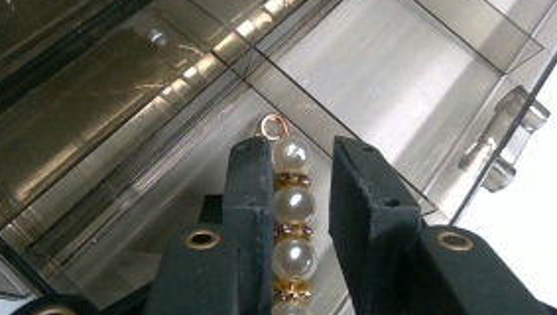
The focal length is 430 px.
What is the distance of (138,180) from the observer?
115mm

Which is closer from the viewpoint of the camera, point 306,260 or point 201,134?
point 306,260

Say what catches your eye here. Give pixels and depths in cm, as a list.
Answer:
- smoky compartment box [396,58]: 14.8 cm

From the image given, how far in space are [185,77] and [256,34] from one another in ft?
0.094

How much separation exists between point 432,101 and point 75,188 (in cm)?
11.4

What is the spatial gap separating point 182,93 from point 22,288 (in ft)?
0.214

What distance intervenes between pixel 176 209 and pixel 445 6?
124 mm

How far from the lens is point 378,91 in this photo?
14.2 cm

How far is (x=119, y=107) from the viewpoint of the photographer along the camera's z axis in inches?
4.75

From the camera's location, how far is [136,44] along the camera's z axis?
12.8 centimetres

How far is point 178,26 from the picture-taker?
0.133 metres

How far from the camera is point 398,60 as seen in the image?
148 mm

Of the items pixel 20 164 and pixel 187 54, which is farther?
pixel 187 54

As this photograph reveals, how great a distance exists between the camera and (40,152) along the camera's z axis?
0.368 feet

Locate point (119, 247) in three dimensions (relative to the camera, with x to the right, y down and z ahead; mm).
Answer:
(-41, 23, 108)

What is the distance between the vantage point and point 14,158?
11.0cm

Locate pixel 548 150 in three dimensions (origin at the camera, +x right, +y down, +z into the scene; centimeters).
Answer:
(9.1, -0.2, 14.7)

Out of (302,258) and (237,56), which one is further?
(237,56)
